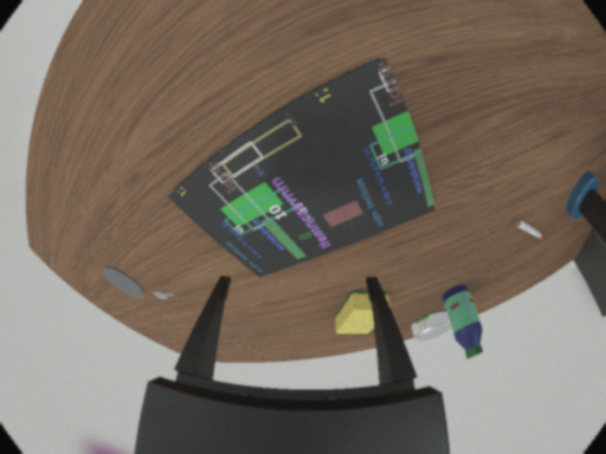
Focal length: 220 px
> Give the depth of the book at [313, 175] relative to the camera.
0.169 metres
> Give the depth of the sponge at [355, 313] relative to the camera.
0.283 metres
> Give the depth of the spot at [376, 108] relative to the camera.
0.130 metres
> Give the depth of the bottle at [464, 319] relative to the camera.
0.263 metres
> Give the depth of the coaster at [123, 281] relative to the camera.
0.325 metres
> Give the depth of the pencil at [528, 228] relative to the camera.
0.203 metres
